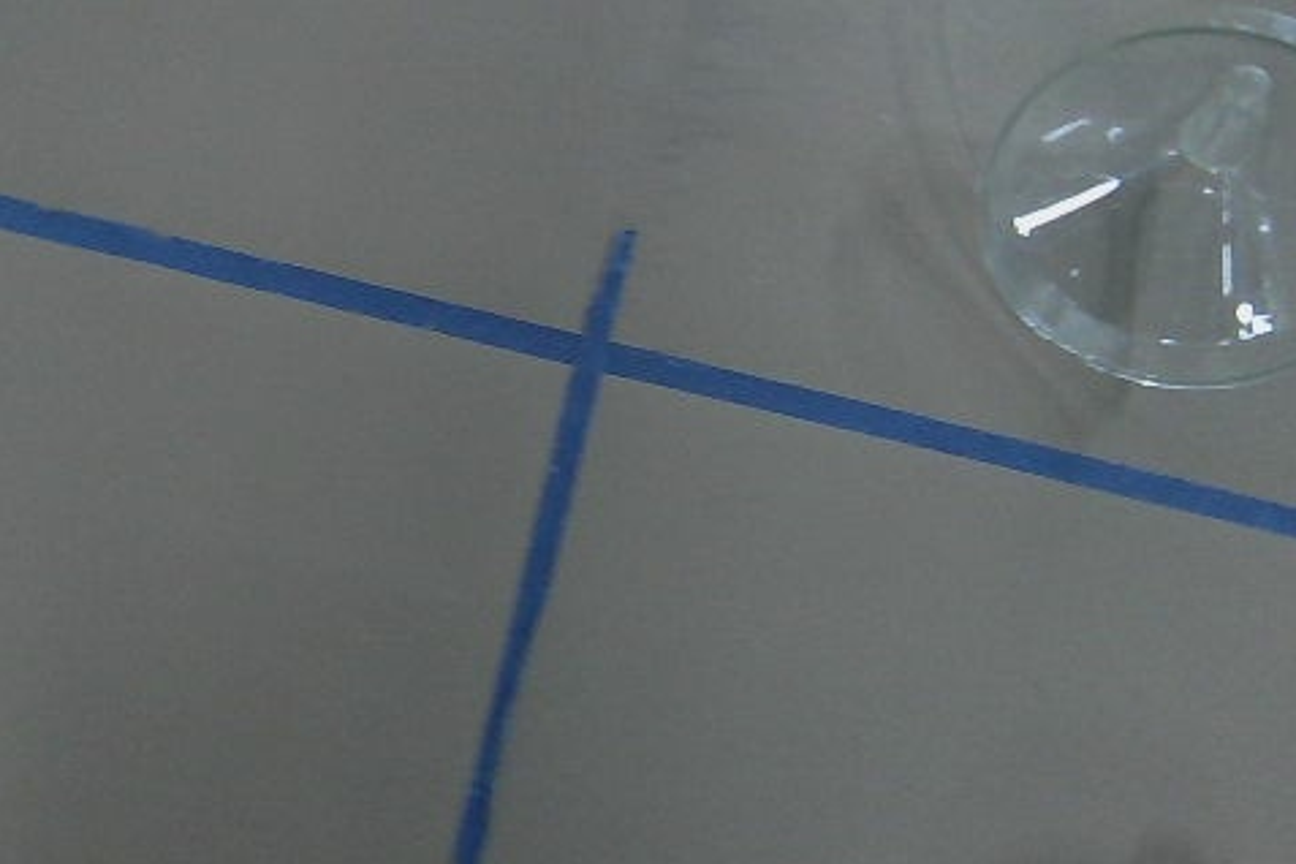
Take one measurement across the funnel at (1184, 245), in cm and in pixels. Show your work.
Physical size ≈ 12.1 cm
Opposite edges: (1184, 25), (1184, 387)
Apparent size = 387 - 25 = 362 px
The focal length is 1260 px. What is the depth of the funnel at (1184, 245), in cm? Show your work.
Distance = focal length × physical size / apparent size = 1260 × 12.1 / 362 = 42.1 cm
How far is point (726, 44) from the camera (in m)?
0.40
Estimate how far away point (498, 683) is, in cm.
38.0
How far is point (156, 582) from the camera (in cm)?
36.9
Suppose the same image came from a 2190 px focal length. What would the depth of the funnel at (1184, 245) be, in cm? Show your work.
Distance = focal length × physical size / apparent size = 2190 × 12.1 / 362 = 73.2 cm
